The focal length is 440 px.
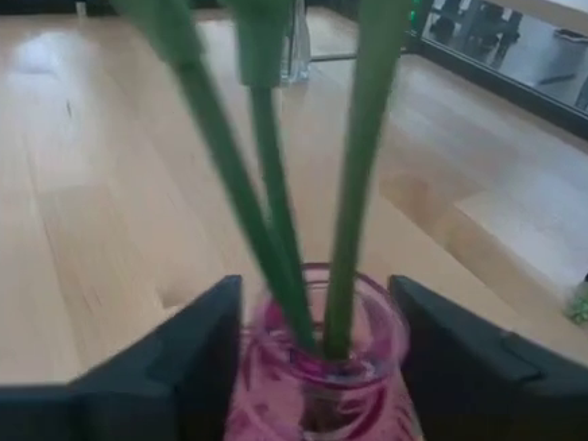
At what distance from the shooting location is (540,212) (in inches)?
14.02

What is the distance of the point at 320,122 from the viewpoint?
42.7 cm

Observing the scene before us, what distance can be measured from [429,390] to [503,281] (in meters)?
0.230

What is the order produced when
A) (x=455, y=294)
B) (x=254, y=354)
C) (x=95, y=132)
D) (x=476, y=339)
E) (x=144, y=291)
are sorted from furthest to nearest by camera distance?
(x=95, y=132)
(x=455, y=294)
(x=144, y=291)
(x=254, y=354)
(x=476, y=339)

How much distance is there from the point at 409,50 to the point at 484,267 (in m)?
0.429

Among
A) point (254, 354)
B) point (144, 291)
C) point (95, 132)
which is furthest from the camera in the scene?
point (95, 132)

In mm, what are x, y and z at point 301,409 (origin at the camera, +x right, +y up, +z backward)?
(1, -38, -87)

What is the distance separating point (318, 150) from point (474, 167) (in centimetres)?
14.1

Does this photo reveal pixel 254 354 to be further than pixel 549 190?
No

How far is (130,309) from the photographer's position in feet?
0.757

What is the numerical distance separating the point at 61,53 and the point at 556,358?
0.545 meters

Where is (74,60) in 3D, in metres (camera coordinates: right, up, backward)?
(-0.236, 0.173, -0.463)

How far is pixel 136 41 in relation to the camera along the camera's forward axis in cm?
52.6

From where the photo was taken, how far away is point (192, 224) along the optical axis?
28.9 cm

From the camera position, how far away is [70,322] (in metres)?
0.219

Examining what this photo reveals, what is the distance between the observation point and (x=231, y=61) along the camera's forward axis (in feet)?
1.693

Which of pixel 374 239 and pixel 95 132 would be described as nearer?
pixel 374 239

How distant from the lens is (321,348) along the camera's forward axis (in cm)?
8.7

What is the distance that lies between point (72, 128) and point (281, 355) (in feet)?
1.129

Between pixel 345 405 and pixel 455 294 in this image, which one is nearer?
pixel 345 405

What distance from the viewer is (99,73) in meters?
0.445

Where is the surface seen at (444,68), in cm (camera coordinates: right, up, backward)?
(20.2, 20.5, -59.5)

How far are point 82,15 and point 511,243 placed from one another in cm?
58.3
